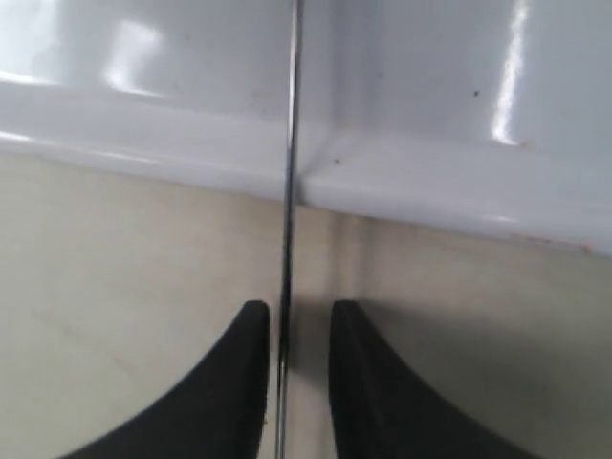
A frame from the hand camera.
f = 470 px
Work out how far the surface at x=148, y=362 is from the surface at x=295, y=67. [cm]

9.6 cm.

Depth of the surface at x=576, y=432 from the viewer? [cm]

11.5 cm.

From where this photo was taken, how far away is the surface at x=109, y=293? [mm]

139 mm.

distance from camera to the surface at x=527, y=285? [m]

0.111 m.

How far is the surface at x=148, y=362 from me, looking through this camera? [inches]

5.6 in.

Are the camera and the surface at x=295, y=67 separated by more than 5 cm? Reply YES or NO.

YES.

